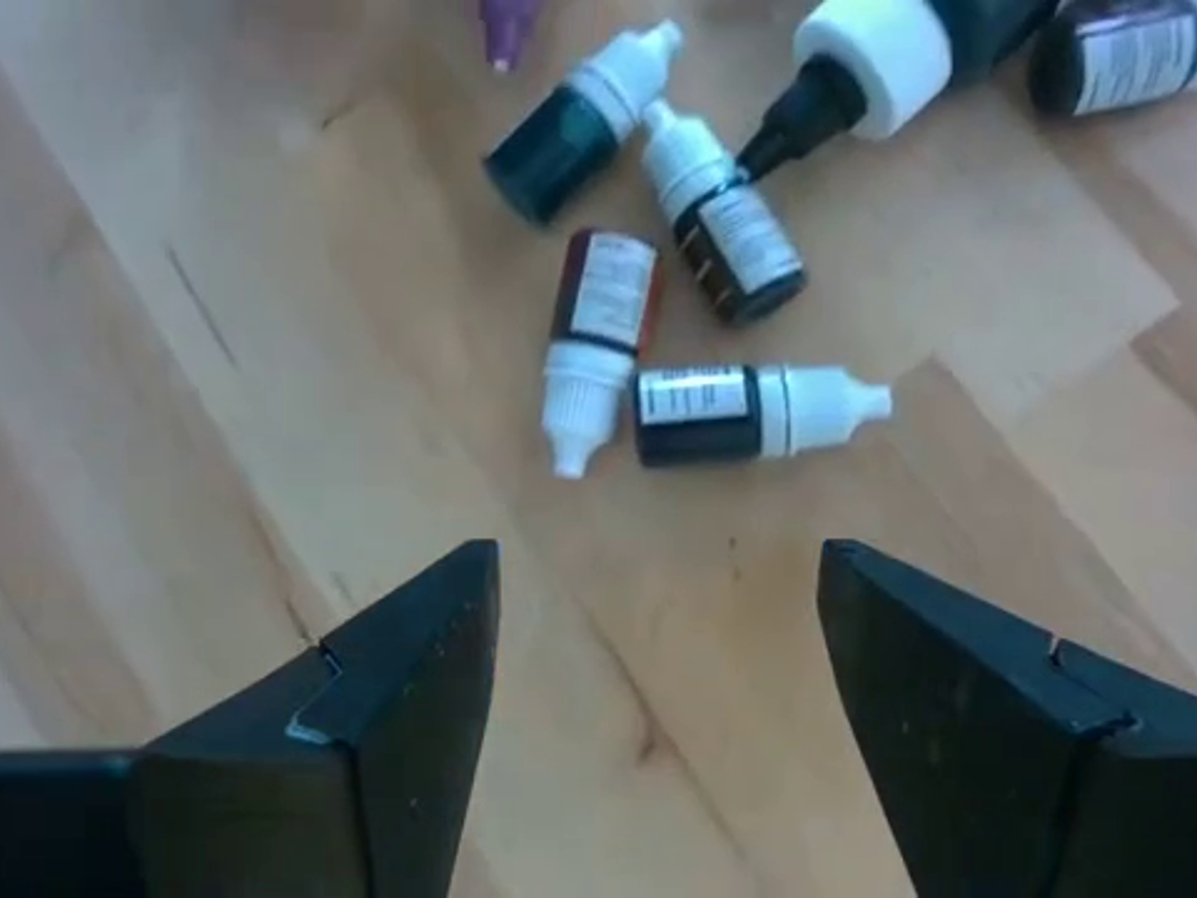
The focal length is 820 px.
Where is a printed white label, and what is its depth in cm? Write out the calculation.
Location: (617, 273)
Endpoints: (604, 337), (626, 237)
Size in the image = sqrt((626 - 604)^2 + (337 - 237)^2) = 102 px
Physical size: about 2.0 cm
Distance = focal length * physical size / size in the image = 820 * 2.0 / 102 = 16.1 cm
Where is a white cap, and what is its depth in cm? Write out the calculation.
Location: (589, 370)
Endpoints: (561, 477), (593, 349)
Size in the image = sqrt((593 - 561)^2 + (477 - 349)^2) = 132 px
Physical size: about 2.5 cm
Distance = focal length * physical size / size in the image = 820 * 2.5 / 132 = 15.5 cm
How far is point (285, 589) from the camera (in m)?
0.17
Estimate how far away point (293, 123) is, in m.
0.19
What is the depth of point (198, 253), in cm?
18.6
